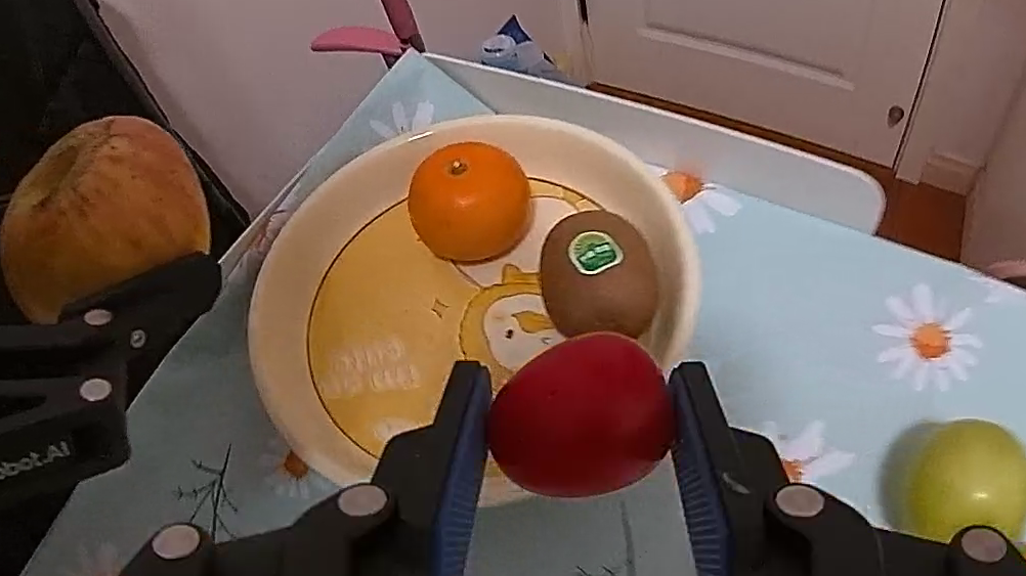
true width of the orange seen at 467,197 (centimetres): 5.6
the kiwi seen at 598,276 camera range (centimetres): 24.5
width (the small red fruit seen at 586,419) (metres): 0.033
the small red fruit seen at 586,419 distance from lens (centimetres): 10.3
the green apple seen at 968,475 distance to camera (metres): 0.171
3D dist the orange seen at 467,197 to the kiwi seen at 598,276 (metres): 0.071
